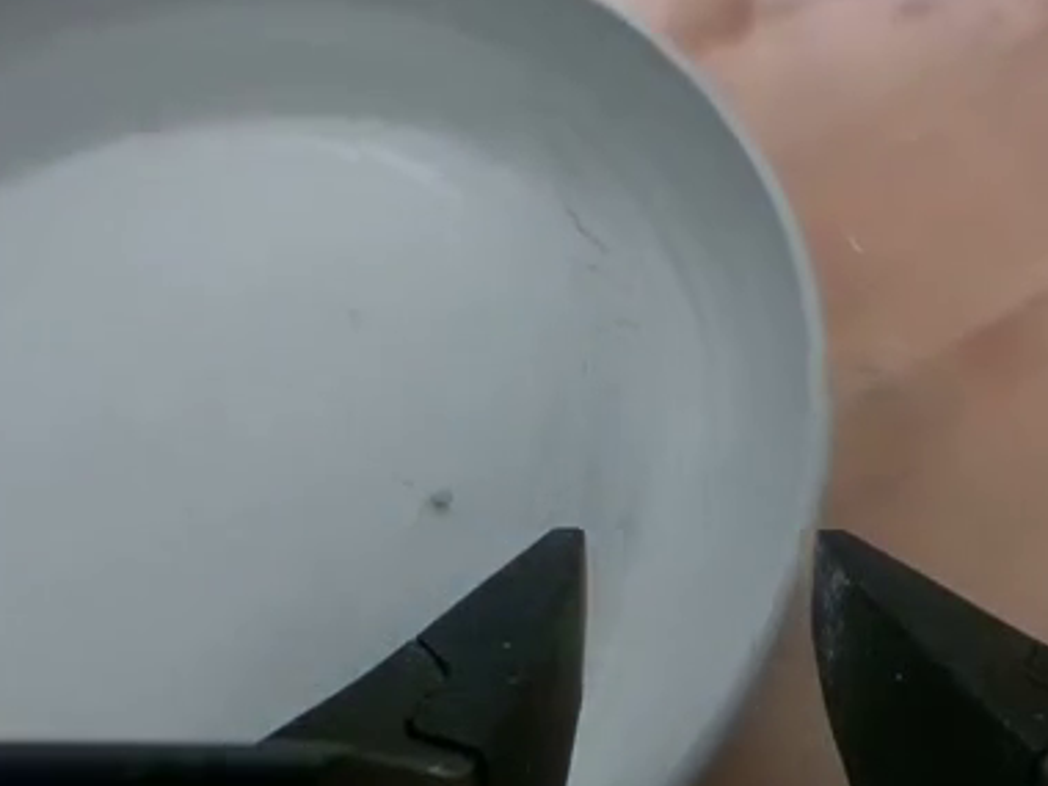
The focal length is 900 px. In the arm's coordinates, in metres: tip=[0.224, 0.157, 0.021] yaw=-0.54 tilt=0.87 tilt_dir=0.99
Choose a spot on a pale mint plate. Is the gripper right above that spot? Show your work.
Pale mint plate: pixel (238, 351)
Spot straight below the gripper: (690, 636)
Error right in the image ≈ -0.079 m
Error up in the image ≈ 0.050 m
Image right, in the arm's axes = (cos(yaw), sin(yaw)) = (cos(-0.54), sin(-0.54)) = (0.858, -0.514)
Image up, in the arm's axes = (-sin(yaw), cos(yaw)) = (0.514, 0.858)
Move = error right × image right + error up × image up = -0.079 × (0.858, -0.514) + 0.050 × (0.514, 0.858) = (-0.042, 0.084) m
Target = tip + move = (0.224, 0.157) + (-0.042, 0.084) = (0.182, 0.241) m
Length of the move = √((-0.042)² + 0.084²) = 0.094 m
Lined up (within 0.02 m)? 0.094 ≥ 0.02, so no
